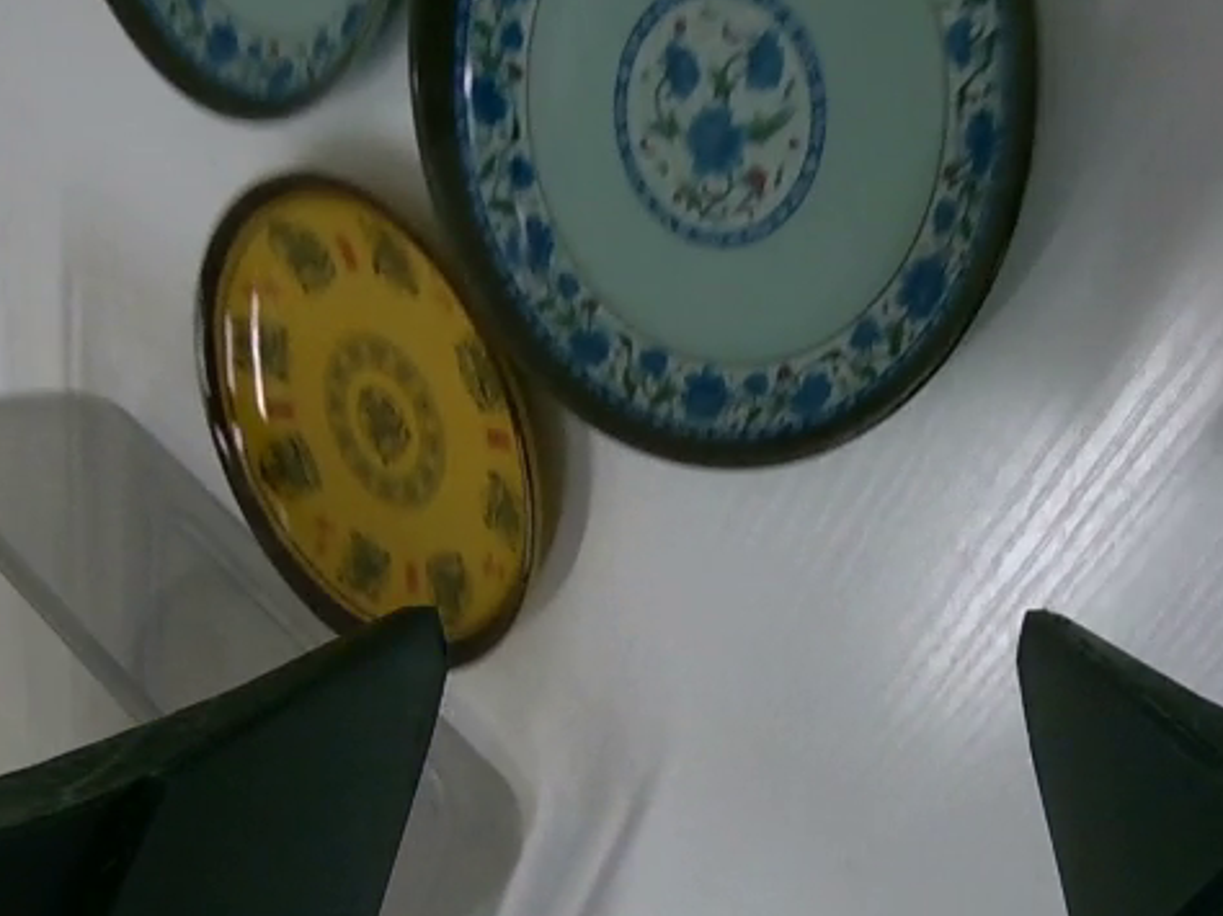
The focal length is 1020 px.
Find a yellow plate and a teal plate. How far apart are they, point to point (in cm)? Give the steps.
Yellow plate: at (367, 419), depth ~ 31.5 cm
Teal plate: at (728, 161), depth ~ 21.7 cm
Gap across the image ~ 12.6 cm
Depth gap = 31.5 - 21.7 = 9.8 cm
Total distance = sqrt(gap across the image**2 + depth gap**2) = sqrt(12.6**2 + 9.8**2) = 16.0 cm
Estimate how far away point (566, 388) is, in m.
0.247
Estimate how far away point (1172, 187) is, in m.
0.172
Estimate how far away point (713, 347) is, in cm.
23.4
